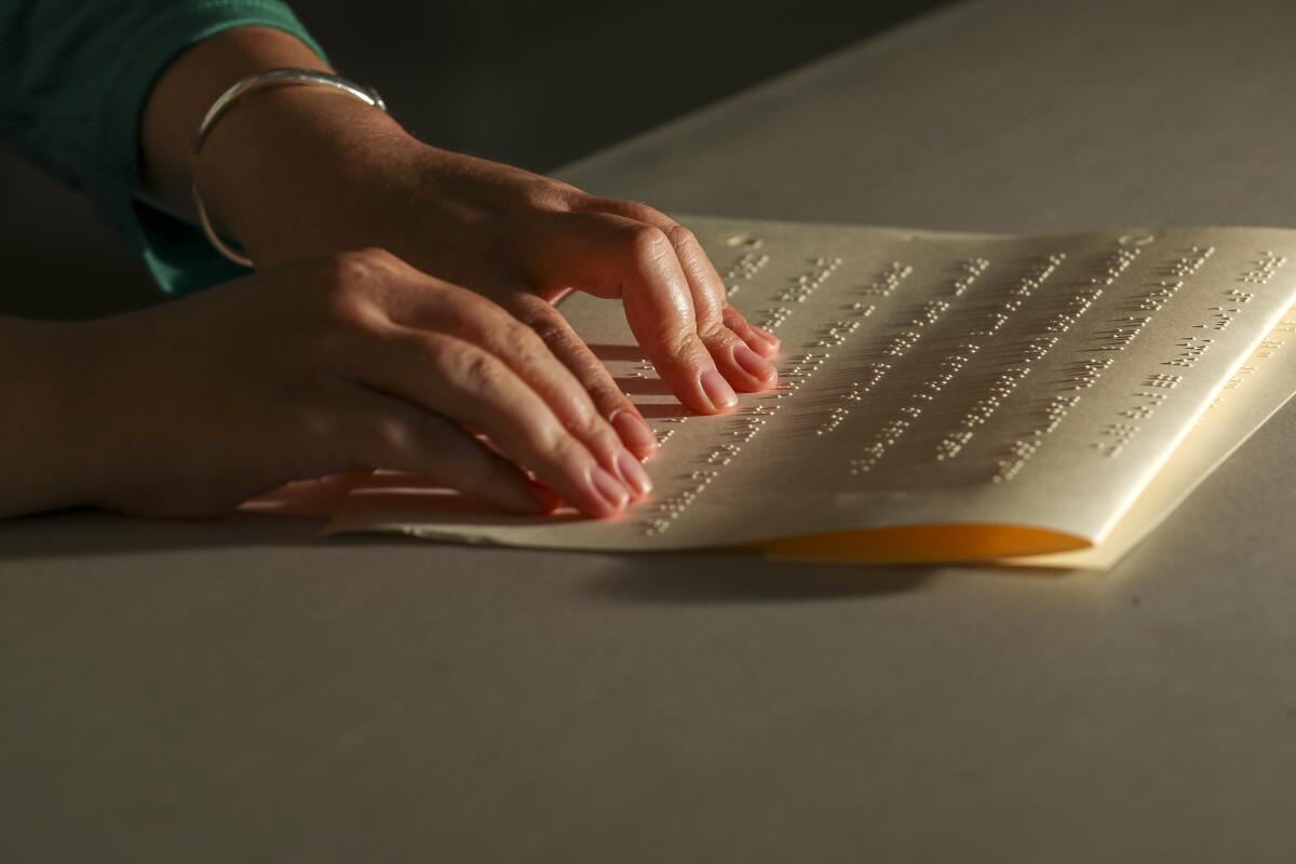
Operator: Exceeds 0.03 m in width: the bracelet at (252, 86)? Write 1 for yes and 0 for no.
Robot: 1
Operator: What is the distance between the camera and the bracelet at (252, 86)? Roughly is fine.
Robot: 0.66 m
